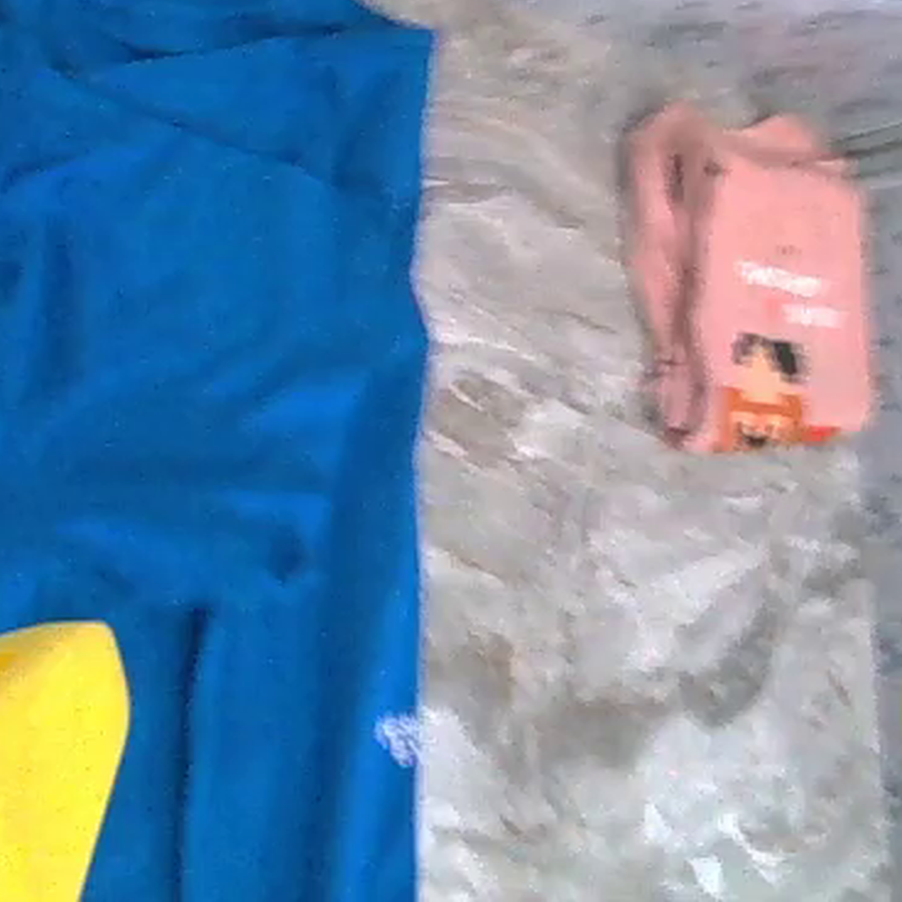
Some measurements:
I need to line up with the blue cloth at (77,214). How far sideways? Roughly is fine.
6 inches to the left

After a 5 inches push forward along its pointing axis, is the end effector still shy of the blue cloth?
yep

